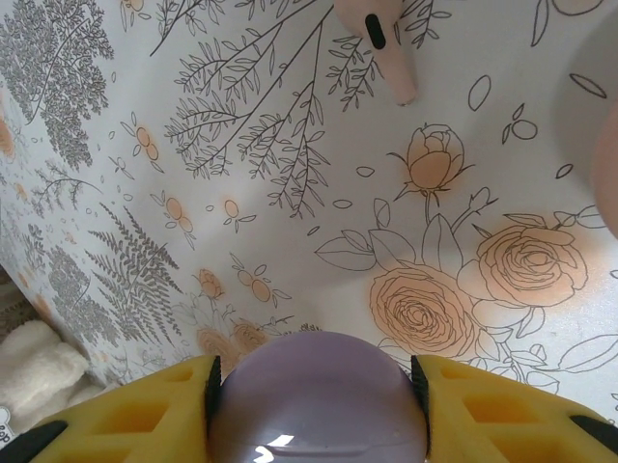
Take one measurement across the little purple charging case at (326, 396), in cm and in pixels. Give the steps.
Physical span ≈ 4.3 cm
Opposite edges: (221, 396), (415, 396)
Span in pixels = 415 − 221 = 194 px
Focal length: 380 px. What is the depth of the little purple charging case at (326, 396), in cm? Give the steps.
Depth = focal length × physical span / span in pixels = 380 × 4.3 / 194 = 8.4 cm
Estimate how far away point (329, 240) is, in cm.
14.1
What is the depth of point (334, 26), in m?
0.10
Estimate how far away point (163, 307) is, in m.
0.25
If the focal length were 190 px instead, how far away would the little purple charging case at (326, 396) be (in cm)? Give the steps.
Depth = focal length × physical span / span in pixels = 190 × 4.3 / 194 = 4.2 cm
